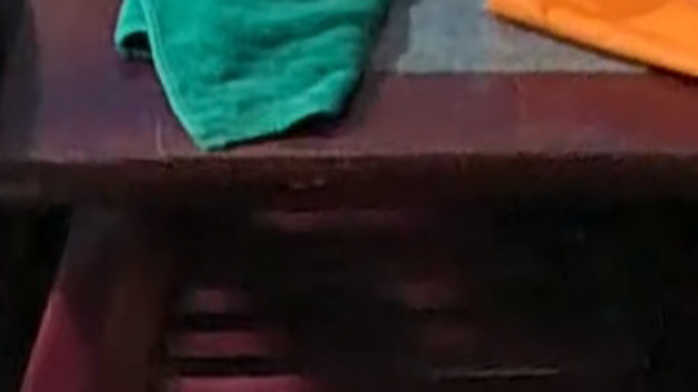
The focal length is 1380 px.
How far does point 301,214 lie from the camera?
67.5 cm

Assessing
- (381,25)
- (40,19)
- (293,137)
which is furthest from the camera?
(40,19)

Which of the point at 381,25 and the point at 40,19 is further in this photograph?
the point at 40,19

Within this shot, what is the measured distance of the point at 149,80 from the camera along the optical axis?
26.63 inches

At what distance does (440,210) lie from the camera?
689mm

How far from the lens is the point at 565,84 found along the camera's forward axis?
2.270 ft

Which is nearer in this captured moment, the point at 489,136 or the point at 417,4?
the point at 489,136

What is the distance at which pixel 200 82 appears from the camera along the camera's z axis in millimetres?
656

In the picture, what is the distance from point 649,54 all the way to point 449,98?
123 millimetres

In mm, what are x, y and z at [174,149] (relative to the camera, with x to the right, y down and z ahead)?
(-78, -21, 611)

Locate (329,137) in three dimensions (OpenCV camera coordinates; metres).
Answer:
(-0.009, -0.026, 0.619)

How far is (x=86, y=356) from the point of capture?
28.38 inches

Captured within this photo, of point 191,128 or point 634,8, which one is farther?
point 634,8

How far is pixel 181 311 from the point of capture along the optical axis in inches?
40.82

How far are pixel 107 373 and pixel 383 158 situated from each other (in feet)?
0.725

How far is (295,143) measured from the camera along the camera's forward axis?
0.617 meters

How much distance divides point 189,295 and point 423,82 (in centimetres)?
41.8

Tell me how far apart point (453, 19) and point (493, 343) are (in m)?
0.367

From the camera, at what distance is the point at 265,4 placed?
68.7 centimetres

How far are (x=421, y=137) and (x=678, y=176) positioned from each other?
13.0 cm

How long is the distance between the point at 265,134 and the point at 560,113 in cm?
15.2

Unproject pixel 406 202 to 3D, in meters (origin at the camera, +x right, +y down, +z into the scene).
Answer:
(0.028, 0.003, 0.674)

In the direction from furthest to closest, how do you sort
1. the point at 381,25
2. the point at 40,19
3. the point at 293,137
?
the point at 40,19
the point at 381,25
the point at 293,137
